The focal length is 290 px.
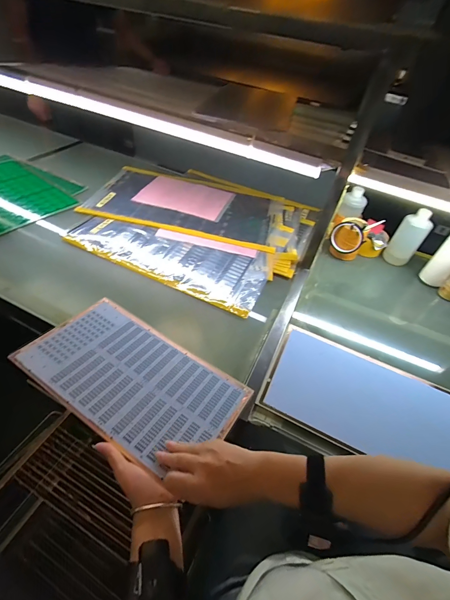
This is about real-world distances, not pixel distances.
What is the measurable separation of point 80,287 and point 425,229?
0.90m

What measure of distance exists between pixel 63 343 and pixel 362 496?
0.54 meters

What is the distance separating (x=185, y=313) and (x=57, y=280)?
31.2cm

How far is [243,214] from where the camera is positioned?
37.66 inches

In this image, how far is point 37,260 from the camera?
0.70 m

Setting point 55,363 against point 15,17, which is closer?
point 55,363

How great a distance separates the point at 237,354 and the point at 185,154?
2.945 ft

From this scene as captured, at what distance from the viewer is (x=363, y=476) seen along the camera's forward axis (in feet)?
1.16

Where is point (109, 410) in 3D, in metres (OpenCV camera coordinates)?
(-0.191, 0.182, 0.480)

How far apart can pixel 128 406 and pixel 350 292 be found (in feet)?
2.63

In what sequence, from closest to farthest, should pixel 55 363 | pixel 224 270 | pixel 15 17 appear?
pixel 55 363
pixel 224 270
pixel 15 17

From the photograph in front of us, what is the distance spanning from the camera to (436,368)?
1.01 m

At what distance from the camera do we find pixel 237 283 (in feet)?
2.52

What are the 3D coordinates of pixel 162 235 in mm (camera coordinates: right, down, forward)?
(-181, -186, 838)

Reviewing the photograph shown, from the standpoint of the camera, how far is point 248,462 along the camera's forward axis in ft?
1.22

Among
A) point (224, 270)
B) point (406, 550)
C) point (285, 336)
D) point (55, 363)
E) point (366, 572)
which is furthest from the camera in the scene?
point (224, 270)

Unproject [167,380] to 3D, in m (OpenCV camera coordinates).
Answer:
(-0.109, 0.150, 0.545)

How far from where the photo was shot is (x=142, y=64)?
1585mm

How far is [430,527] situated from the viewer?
32.4 centimetres

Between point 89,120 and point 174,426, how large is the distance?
166.5cm

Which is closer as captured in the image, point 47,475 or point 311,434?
point 311,434

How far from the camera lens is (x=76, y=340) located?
573 millimetres

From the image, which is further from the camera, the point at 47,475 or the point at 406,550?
the point at 47,475
